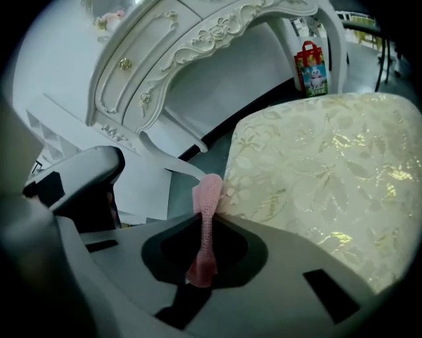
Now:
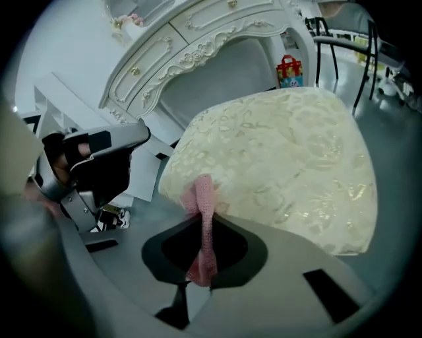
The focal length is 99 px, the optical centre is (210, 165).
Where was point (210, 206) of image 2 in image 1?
moved
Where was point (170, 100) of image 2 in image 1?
[175, 105]
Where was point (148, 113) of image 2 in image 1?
[151, 123]
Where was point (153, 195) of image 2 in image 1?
[169, 213]
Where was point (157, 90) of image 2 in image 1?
[161, 87]
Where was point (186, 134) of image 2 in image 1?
[248, 166]
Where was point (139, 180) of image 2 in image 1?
[151, 199]
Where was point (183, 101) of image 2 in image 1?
[191, 105]
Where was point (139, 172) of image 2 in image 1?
[150, 190]
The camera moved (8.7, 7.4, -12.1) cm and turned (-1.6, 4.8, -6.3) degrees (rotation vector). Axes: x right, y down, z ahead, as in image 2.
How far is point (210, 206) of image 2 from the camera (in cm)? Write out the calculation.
Same point in image 1: it moved, so can't triangulate
Estimated depth ~ 10.2 cm
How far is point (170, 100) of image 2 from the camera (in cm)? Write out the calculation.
Same point in image 1: (175, 105)
Lens distortion: too large to triangulate
Estimated depth ~ 71.0 cm
